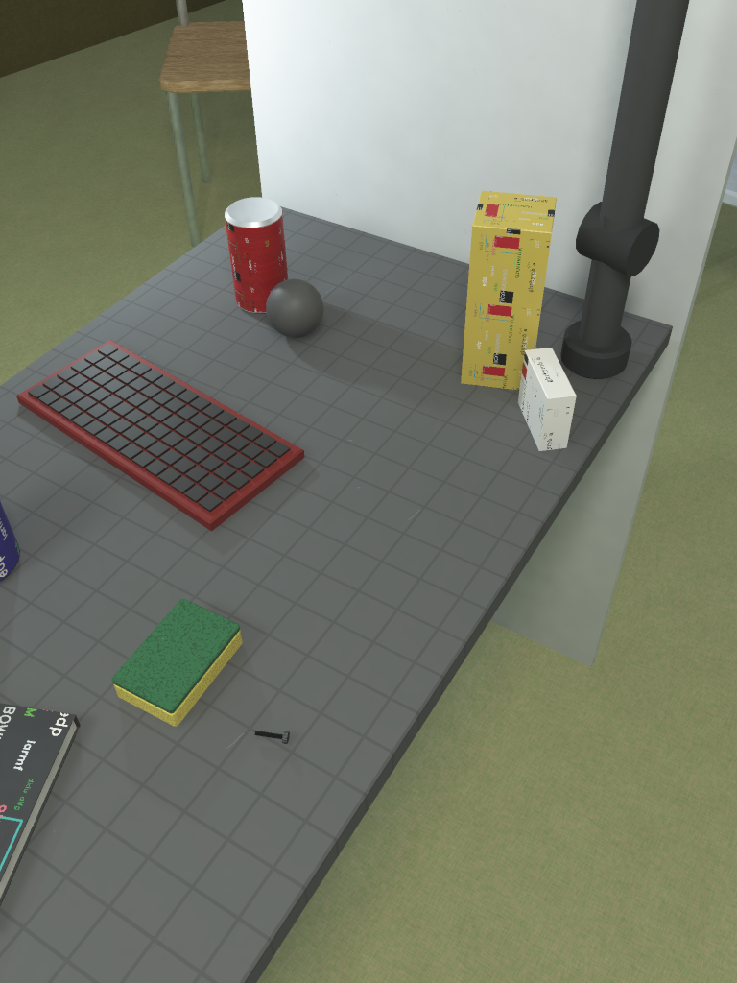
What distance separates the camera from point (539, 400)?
3.038 ft

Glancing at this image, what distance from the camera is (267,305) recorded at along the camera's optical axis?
106.5 cm

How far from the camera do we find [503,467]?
0.93 metres

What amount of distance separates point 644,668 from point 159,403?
1.02 m

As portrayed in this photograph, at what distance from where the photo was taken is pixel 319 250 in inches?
48.46

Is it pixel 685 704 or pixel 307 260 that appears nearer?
pixel 307 260

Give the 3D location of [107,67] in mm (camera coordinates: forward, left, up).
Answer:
(3558, 995, 1618)

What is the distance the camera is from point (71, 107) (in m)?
3.30

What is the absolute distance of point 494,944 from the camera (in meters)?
1.30

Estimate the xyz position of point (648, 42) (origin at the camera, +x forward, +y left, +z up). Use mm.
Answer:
(792, -238, 381)

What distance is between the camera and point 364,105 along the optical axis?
1162mm

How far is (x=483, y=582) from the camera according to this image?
83.1 centimetres

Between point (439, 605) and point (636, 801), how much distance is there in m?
0.82

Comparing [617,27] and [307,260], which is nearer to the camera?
[617,27]

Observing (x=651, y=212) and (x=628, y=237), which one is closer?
(x=628, y=237)

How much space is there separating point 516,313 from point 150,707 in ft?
1.72

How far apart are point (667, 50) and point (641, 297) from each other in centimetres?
36.4
